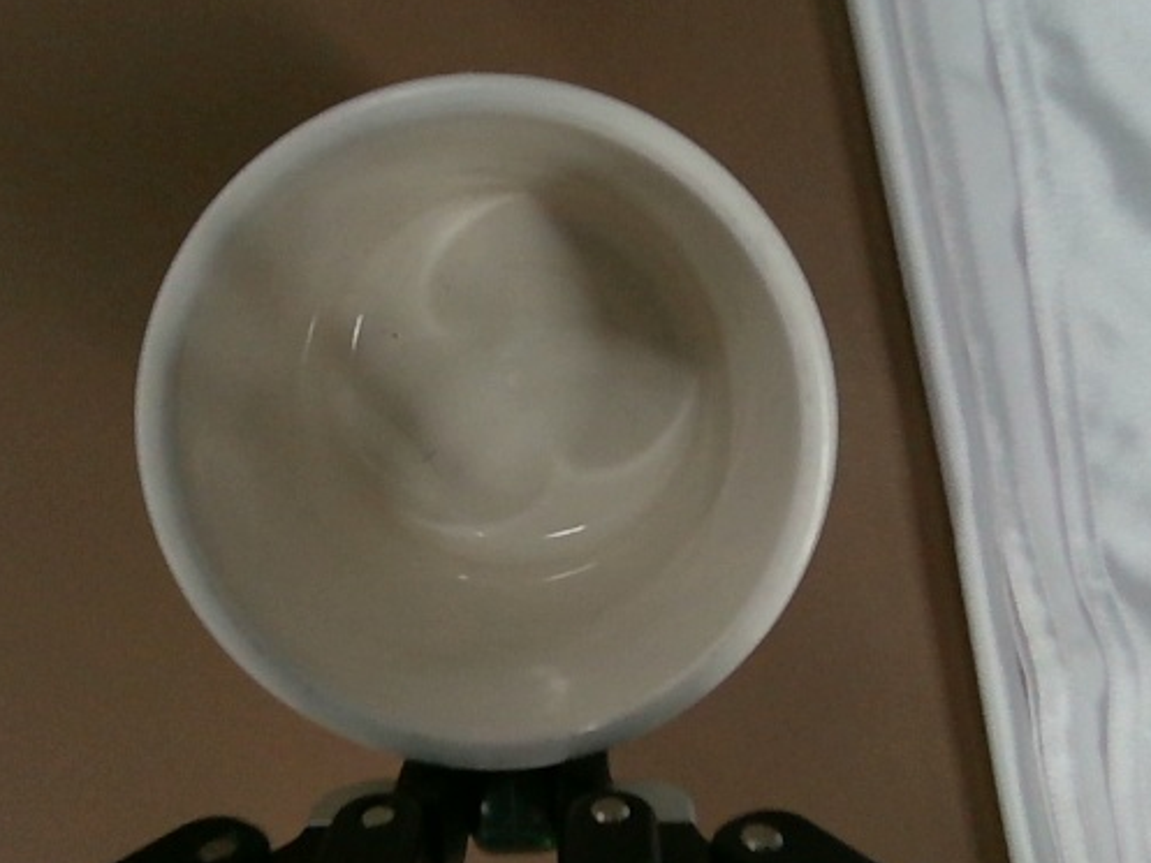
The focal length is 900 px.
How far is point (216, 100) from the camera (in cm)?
26.2
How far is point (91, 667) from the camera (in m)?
0.288
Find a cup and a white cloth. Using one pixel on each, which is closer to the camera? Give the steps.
Cup: at (489, 406), depth ≈ 19.6 cm
White cloth: at (1087, 24), depth ≈ 25.2 cm
Depths: 19.6 < 25.2
Closer to the camera: cup
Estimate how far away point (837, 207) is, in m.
0.261
